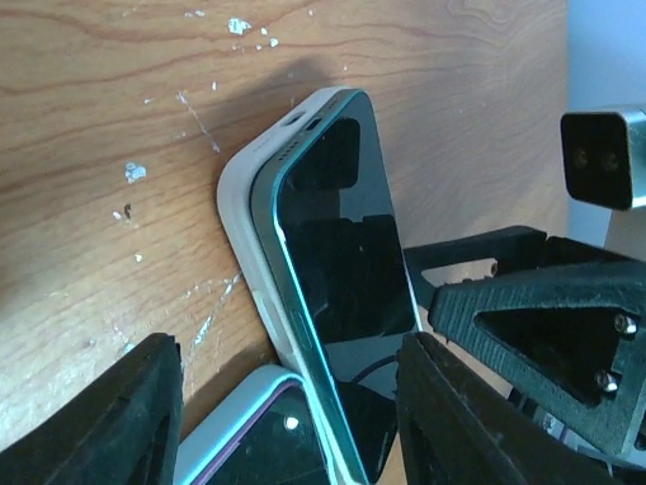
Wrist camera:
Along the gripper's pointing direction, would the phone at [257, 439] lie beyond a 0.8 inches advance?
yes
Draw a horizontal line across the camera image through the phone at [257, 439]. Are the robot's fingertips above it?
yes
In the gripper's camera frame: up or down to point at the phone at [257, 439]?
down
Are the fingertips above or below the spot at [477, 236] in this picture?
below
